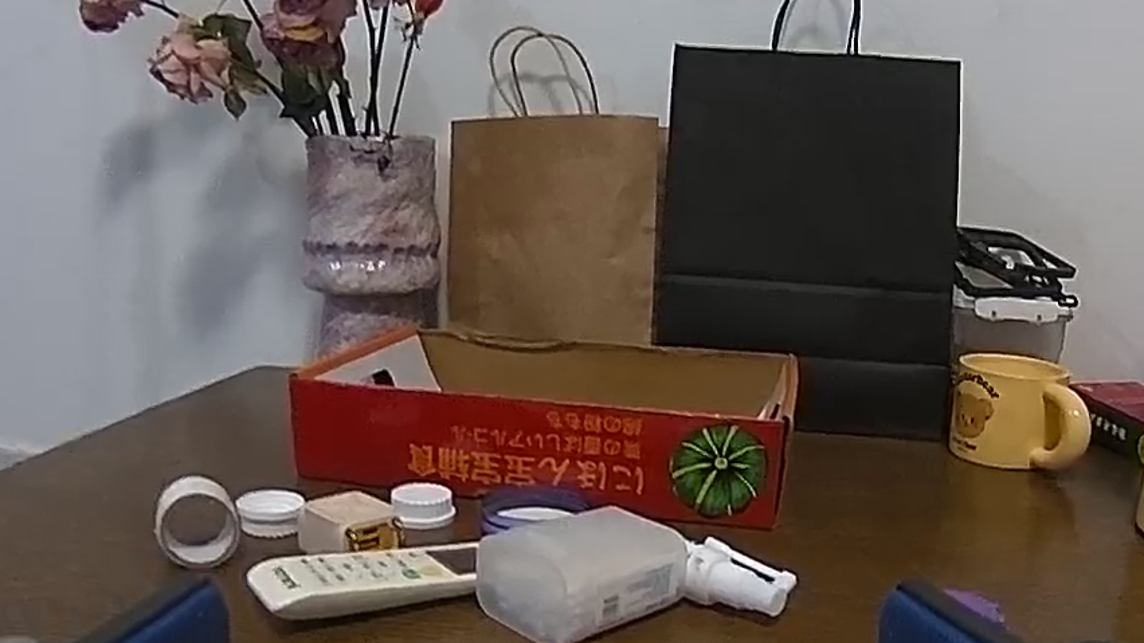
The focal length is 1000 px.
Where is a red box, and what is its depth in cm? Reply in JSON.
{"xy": [670, 434], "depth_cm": 59.9}
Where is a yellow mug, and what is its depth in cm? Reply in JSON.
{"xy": [1013, 410], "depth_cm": 72.2}
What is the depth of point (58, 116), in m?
1.086
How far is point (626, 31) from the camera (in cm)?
93.4
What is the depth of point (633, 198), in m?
0.901
